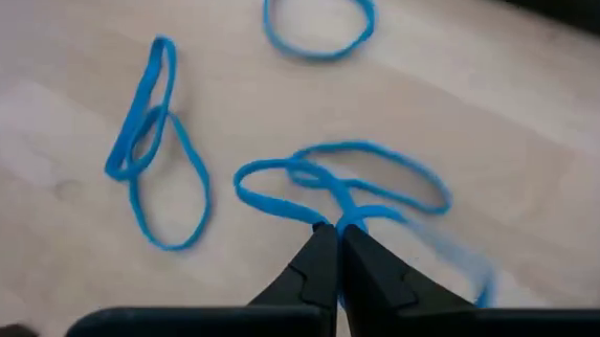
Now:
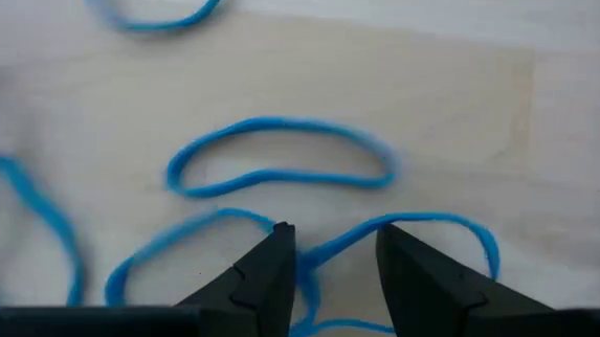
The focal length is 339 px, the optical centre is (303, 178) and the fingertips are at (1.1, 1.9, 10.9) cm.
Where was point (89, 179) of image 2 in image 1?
[229, 148]
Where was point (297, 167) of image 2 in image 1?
[380, 184]
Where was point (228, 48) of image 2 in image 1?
[353, 83]
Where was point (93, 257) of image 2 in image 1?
[219, 203]
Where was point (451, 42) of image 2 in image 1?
[515, 125]
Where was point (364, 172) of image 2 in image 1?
[427, 200]
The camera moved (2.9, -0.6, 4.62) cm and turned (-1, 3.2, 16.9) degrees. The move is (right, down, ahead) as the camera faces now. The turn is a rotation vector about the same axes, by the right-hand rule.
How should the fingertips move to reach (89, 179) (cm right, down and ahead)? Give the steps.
In image 1: (229, 148)
Lens distortion: small
With the camera's turn undone = (229, 148) rotated by (1, -3.2, -16.9) degrees = (203, 168)
Parallax in x = 203 - 89 = 114 px
Pixels from centre = 203 - 303 = -100 px
Depth = (focal length × move right - pixels from centre × move ahead) / parallax = (339 × 2.9 - (-100) × 4.62) / 114 = (983.1 - (-462)) / 114 = 1445.1 / 114 = 12.7 cm
Right of the camera = (x - centre x) × depth / focal length = (89 - 303) × 12.7 / 339 = -8.0 cm
Down from the camera = (y - centre y) × depth / focal length = (179 - 178) × 12.7 / 339 = 0.0 cm
From the fingertips = (right, down, depth) - fingertips = (-8.0, 0.0, 12.7) - (1.1, 1.9, 10.9) = (-9.1, -1.9, 1.8) cm
Between the fingers? no
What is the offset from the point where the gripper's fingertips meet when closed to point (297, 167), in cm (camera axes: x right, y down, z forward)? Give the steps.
In image 1: (380, 184)
Lens distortion: small
With the camera's turn undone = (380, 184) rotated by (1, -3.2, -16.9) degrees = (358, 158)
Parallax in x = 358 - 297 = 61 px
Pixels from centre = 358 - 303 = 55 px
Depth = (focal length × move right - pixels from centre × move ahead) / parallax = (339 × 2.9 - 55 × 4.62) / 61 = (983.1 - 254.1) / 61 = 729 / 61 = 12.0 cm
Right of the camera = (x - centre x) × depth / focal length = (297 - 303) × 12.0 / 339 = -0.2 cm
Down from the camera = (y - centre y) × depth / focal length = (167 - 178) × 12.0 / 339 = -0.4 cm
From the fingertips = (right, down, depth) - fingertips = (-0.2, -0.4, 12.0) - (1.1, 1.9, 10.9) = (-1.3, -2.3, 1.1) cm
Between the fingers? no
